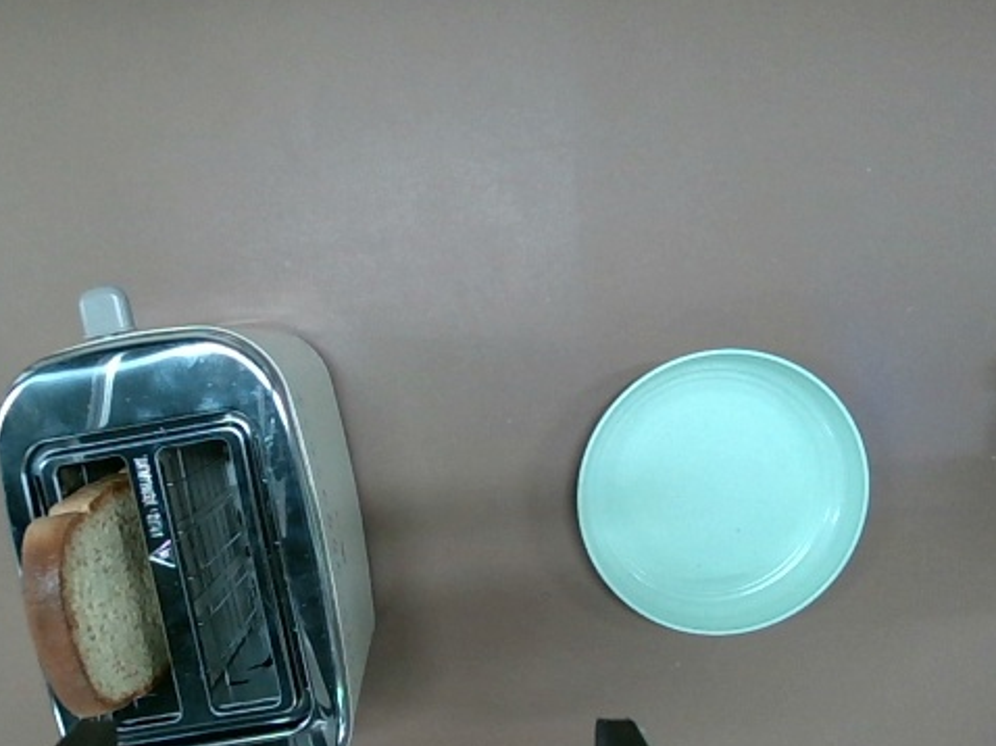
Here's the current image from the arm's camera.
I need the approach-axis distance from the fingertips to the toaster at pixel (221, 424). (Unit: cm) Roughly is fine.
approximately 23 centimetres
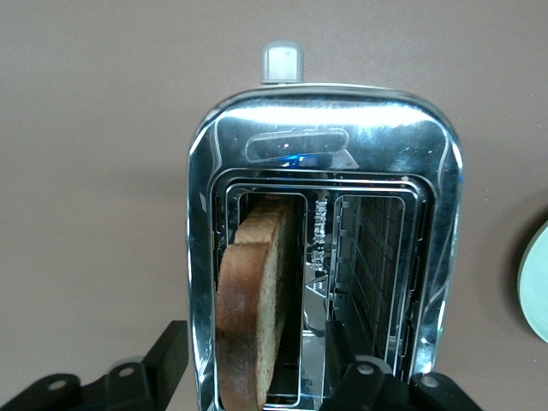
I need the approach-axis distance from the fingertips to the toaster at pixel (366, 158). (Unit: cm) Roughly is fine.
approximately 1 centimetre
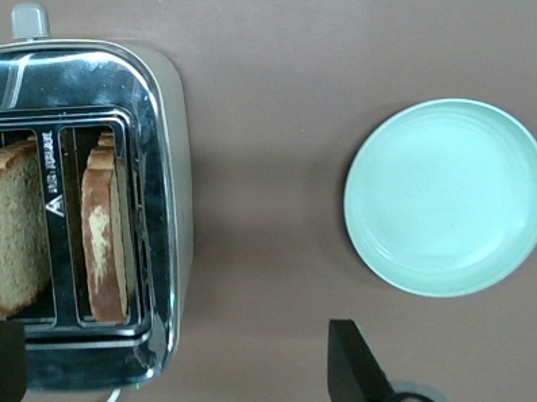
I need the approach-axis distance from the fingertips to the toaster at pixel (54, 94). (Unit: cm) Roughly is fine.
approximately 18 centimetres
